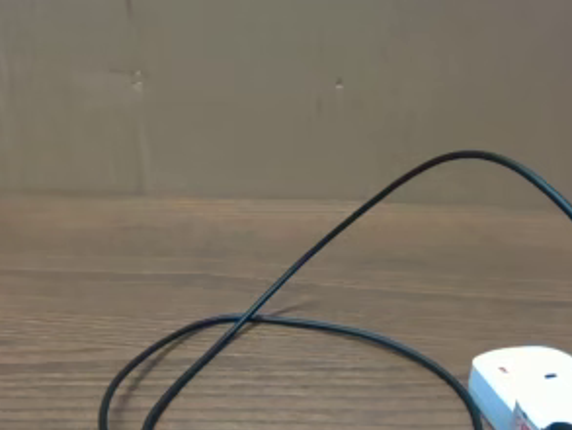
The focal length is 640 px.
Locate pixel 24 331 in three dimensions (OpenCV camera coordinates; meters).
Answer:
(-0.183, 0.081, 0.427)

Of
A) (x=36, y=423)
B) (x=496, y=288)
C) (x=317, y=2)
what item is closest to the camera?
(x=36, y=423)

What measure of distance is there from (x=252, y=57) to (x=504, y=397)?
377 mm

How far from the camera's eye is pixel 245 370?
39.7 cm

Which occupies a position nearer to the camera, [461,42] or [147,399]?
[147,399]

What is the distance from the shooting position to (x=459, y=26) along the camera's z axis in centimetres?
57.5

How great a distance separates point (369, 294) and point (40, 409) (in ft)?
0.812

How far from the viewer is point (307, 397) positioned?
1.237 ft

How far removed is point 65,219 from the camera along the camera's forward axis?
0.593 m

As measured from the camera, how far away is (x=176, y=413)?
1.182ft

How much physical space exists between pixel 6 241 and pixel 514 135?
0.476 m

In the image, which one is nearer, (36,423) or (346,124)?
(36,423)

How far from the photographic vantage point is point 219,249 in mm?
545

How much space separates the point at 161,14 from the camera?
1.906ft

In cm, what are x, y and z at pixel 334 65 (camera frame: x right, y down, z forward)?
(4.4, -13.8, 59.2)

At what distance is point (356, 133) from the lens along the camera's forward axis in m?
0.617

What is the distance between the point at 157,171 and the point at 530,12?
0.373 metres

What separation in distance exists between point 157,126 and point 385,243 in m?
0.250

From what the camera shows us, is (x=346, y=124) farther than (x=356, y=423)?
Yes

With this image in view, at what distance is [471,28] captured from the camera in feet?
1.888

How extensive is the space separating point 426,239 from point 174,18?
0.304 m

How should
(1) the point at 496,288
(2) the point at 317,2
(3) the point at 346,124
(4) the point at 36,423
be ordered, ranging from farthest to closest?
(3) the point at 346,124, (2) the point at 317,2, (1) the point at 496,288, (4) the point at 36,423

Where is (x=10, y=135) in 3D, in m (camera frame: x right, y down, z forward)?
(-0.286, -0.082, 0.633)
